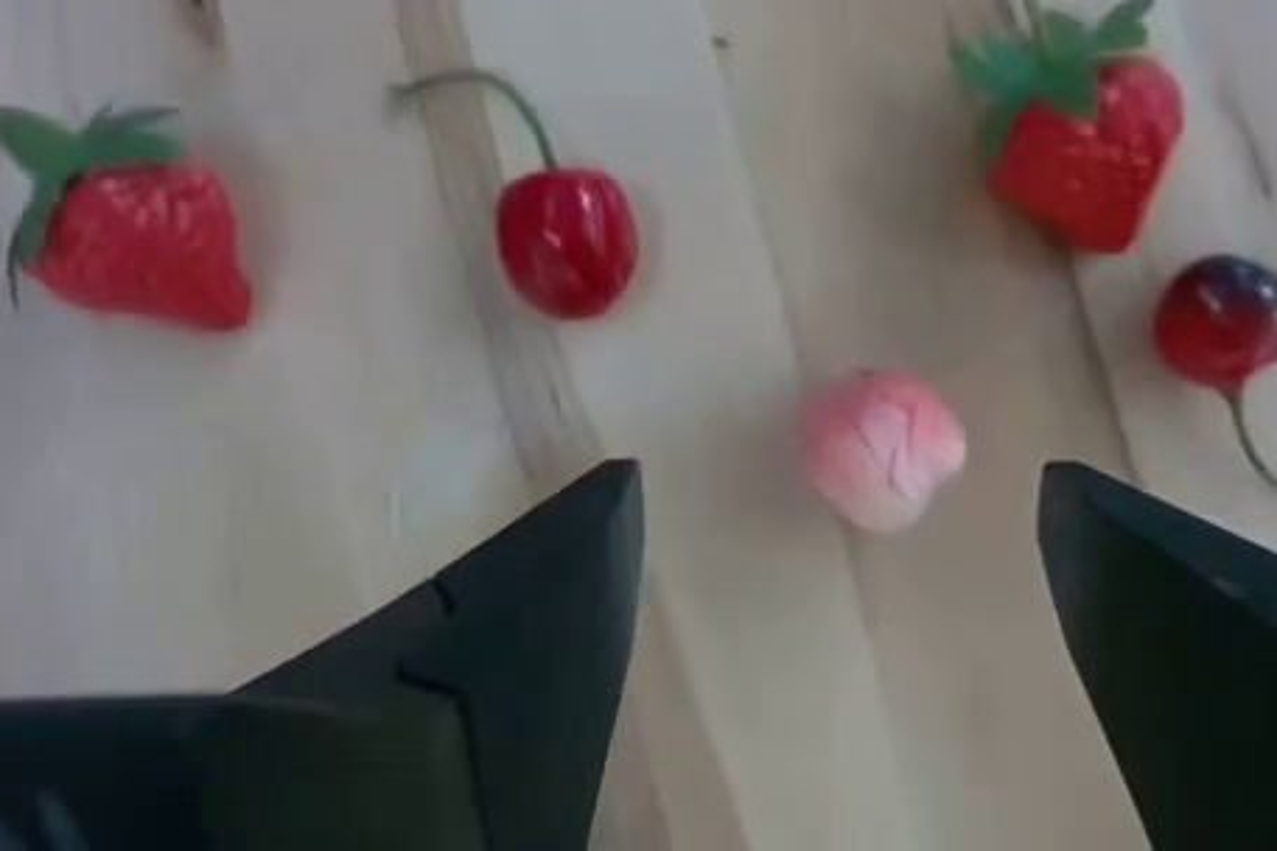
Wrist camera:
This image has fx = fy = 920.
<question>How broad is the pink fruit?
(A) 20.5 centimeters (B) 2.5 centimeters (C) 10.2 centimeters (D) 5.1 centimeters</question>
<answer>(B)</answer>
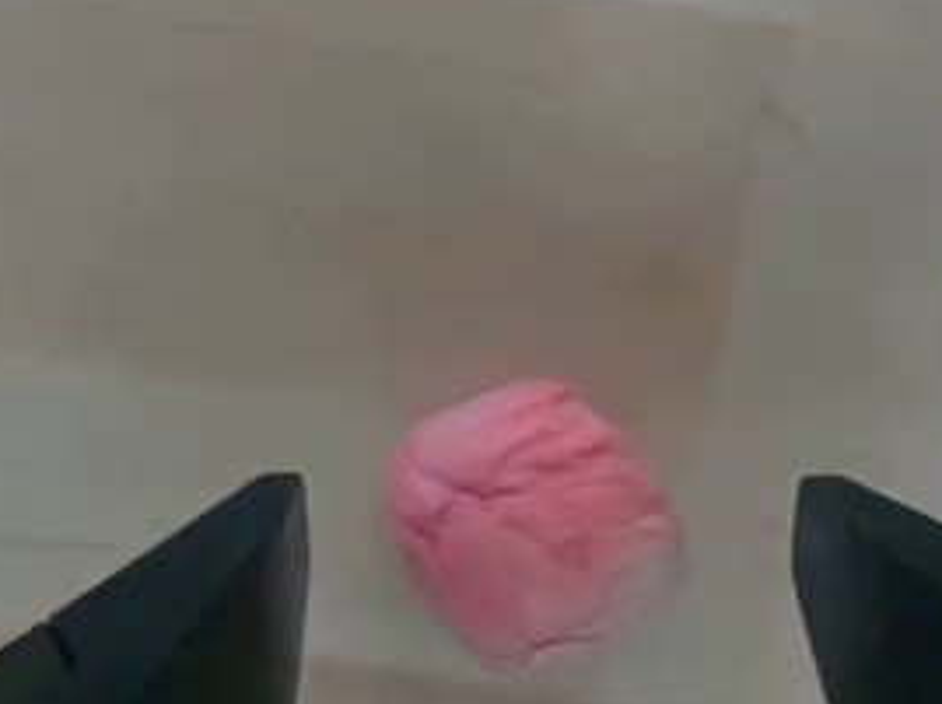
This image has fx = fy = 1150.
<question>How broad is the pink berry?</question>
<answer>2.2 centimeters</answer>
